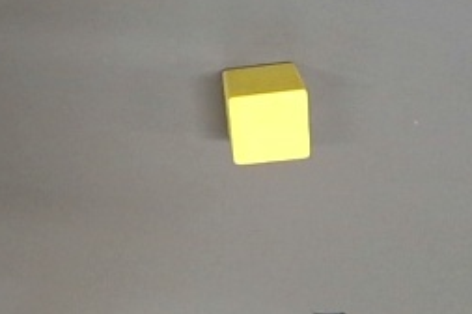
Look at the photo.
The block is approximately 5.0 cm in width.
